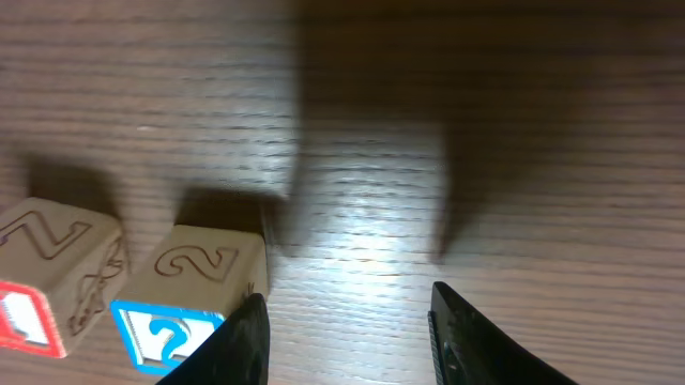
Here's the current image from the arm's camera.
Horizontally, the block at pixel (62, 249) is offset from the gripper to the left.
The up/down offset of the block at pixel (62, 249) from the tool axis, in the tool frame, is 1.8 cm up.
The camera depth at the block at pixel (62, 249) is 9.2 cm.
